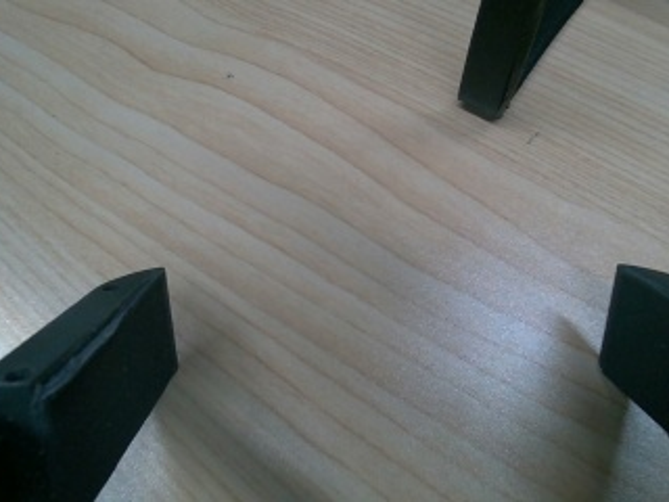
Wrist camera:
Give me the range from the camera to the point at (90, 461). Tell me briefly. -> The point at (90, 461) lies at roughly 0.067 m from the camera.
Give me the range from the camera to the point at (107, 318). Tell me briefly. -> The point at (107, 318) lies at roughly 0.072 m from the camera.
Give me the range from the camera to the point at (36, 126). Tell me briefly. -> The point at (36, 126) lies at roughly 0.170 m from the camera.
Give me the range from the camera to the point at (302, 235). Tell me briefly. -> The point at (302, 235) lies at roughly 0.144 m from the camera.
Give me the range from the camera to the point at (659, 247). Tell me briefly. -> The point at (659, 247) lies at roughly 0.138 m from the camera.
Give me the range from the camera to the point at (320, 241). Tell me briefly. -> The point at (320, 241) lies at roughly 0.142 m from the camera.
